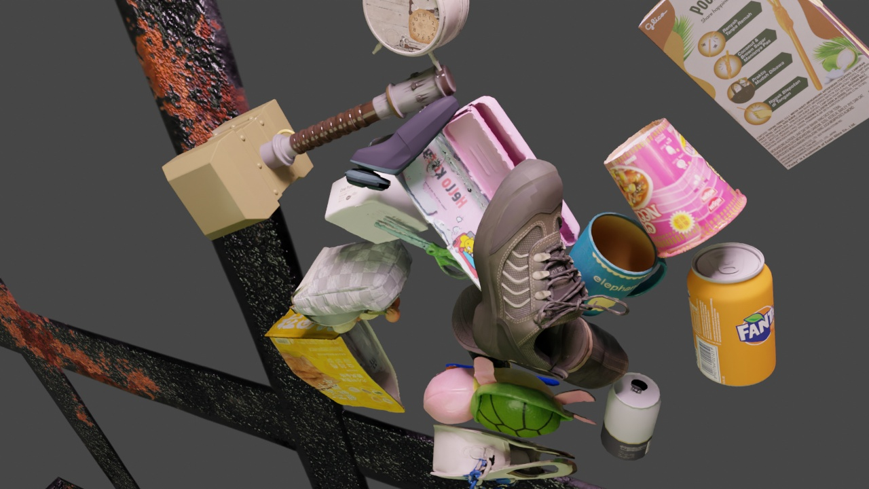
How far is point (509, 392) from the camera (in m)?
0.798
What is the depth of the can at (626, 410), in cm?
81.8
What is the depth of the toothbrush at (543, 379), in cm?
92.5
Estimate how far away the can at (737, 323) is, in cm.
65.8
